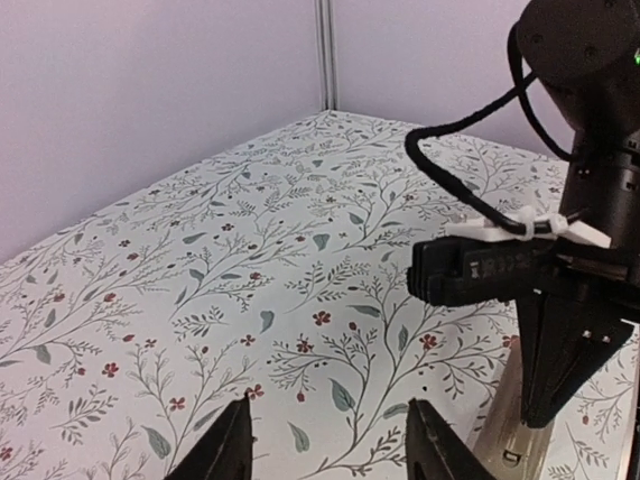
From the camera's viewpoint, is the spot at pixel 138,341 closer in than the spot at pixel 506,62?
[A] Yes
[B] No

[A] Yes

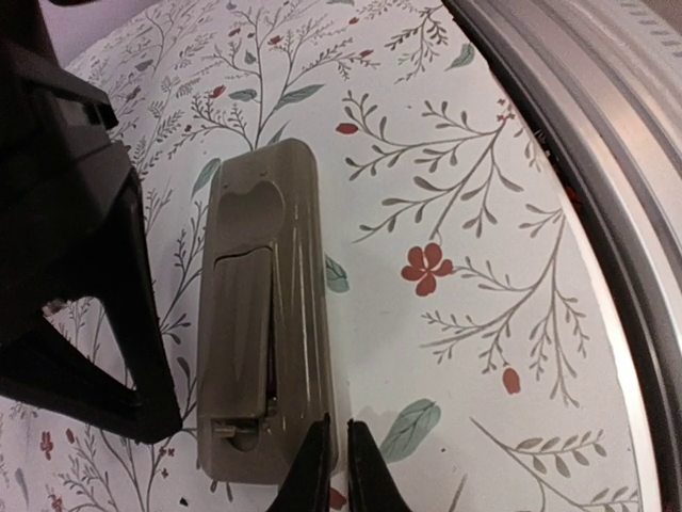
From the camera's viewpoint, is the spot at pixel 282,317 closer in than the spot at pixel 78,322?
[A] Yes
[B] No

[A] Yes

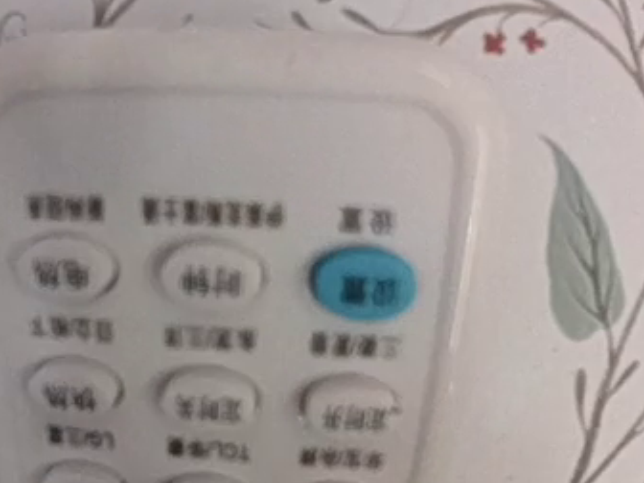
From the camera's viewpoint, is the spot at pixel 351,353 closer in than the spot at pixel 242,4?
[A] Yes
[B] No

[A] Yes

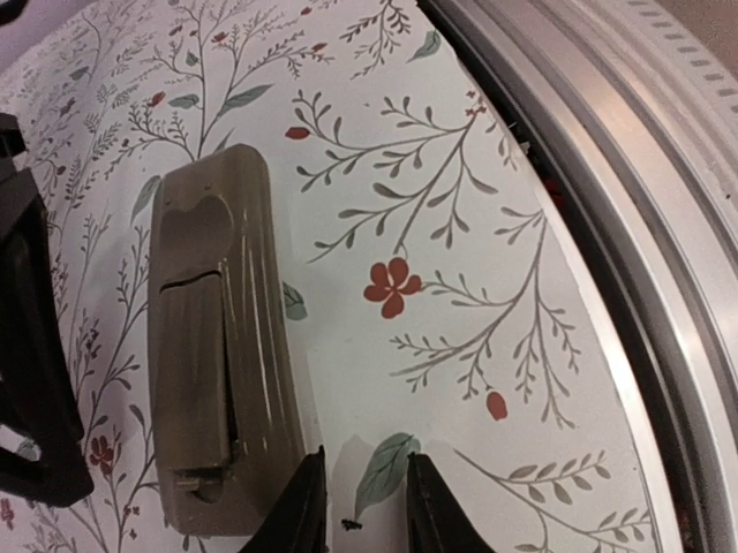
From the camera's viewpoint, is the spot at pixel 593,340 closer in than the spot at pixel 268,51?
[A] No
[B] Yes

[B] Yes

